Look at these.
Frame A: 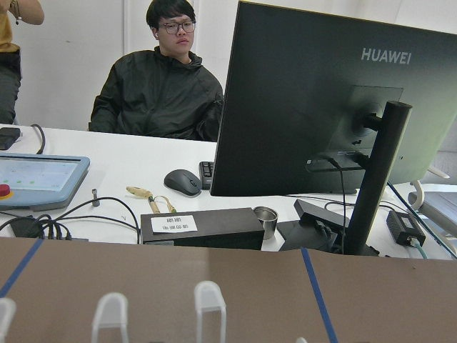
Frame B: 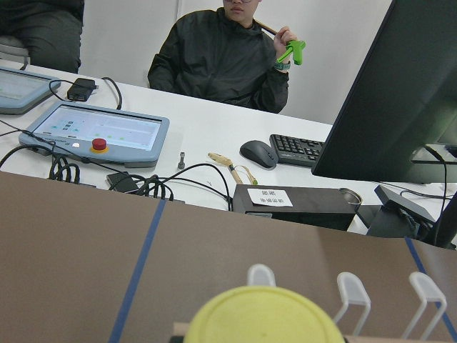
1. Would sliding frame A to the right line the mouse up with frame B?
yes
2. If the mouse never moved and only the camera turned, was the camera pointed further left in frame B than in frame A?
yes
